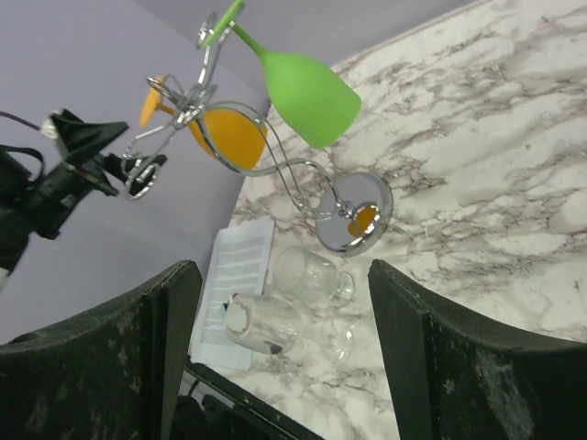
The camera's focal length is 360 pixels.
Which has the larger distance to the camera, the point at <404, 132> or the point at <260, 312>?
The point at <404, 132>
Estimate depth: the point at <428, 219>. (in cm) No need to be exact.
Approx. 50 centimeters
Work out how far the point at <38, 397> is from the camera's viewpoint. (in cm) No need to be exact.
Approx. 6 centimeters
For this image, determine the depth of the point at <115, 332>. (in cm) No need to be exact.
Approx. 8 centimeters
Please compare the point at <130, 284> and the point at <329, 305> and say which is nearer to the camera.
The point at <329, 305>
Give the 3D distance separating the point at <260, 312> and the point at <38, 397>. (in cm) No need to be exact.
Approx. 41 centimeters
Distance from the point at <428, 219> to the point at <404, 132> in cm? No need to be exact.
Approx. 17 centimeters
